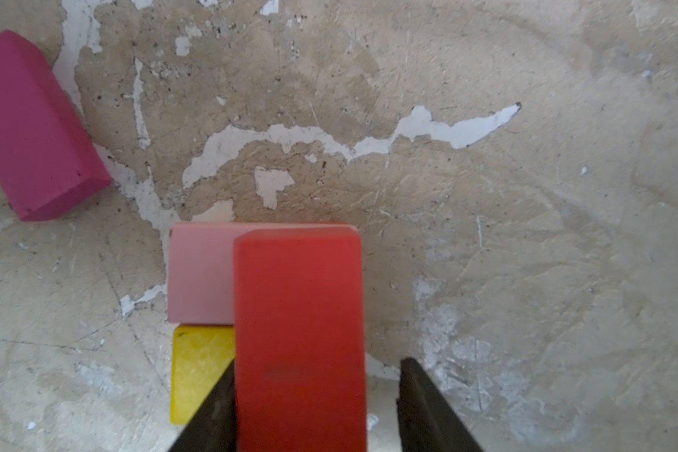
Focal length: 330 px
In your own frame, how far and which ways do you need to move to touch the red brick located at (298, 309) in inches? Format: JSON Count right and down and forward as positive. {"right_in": -0.2, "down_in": -1.4, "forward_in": -0.3}
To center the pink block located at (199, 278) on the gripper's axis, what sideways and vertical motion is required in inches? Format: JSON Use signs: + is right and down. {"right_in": -1.5, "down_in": -0.8}
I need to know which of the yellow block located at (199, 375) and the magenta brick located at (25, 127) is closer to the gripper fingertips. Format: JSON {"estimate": "yellow block"}
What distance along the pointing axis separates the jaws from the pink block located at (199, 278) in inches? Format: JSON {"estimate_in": 0.8}
